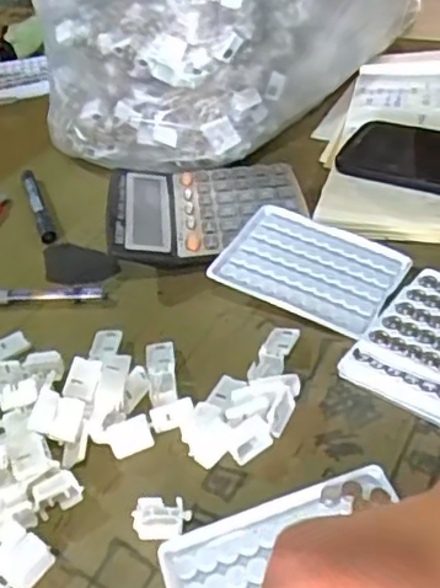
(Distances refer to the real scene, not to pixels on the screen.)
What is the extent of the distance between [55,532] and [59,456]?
0.051 m

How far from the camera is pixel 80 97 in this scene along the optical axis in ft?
2.232

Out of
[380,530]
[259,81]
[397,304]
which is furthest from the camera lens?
[259,81]

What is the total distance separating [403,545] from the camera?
213 millimetres

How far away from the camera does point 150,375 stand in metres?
0.488

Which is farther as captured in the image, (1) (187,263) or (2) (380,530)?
(1) (187,263)

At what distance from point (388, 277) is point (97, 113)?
1.050ft

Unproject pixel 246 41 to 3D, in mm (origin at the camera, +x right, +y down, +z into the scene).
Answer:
(23, -215, 591)

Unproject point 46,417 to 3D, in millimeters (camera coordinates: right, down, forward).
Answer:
(-108, 76, 452)

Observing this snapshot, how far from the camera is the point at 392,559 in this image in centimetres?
20.8

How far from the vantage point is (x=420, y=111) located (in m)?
0.704

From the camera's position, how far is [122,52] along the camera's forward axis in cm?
60.9

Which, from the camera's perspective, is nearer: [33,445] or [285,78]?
[33,445]

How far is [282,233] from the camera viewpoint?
0.567 m

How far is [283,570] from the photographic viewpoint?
0.212 m

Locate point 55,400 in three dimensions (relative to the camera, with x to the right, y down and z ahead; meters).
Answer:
(-0.103, 0.066, 0.458)

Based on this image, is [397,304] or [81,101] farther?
[81,101]

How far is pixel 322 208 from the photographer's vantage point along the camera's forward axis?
59.3 centimetres

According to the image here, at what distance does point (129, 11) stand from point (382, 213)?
282 mm

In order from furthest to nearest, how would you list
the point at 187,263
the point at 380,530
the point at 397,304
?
the point at 187,263
the point at 397,304
the point at 380,530

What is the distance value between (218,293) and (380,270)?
0.405 feet

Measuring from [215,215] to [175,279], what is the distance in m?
0.070

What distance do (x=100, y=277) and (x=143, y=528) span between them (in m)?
0.260
